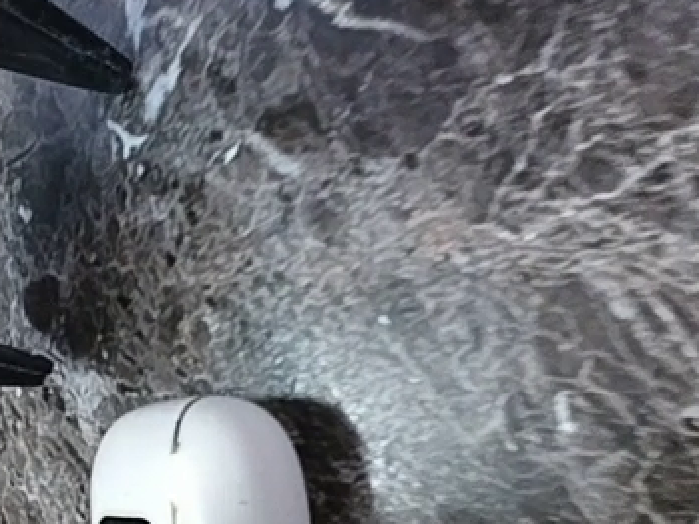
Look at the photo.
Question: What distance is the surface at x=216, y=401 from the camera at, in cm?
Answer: 11.5cm

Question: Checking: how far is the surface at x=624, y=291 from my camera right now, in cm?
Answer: 9.7cm

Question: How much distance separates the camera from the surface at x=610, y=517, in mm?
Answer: 93mm

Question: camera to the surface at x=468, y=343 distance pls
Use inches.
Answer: 4.3in

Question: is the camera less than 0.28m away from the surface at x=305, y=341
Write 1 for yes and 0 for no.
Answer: 1

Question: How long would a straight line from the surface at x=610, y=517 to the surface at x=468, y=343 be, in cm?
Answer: 3.6cm

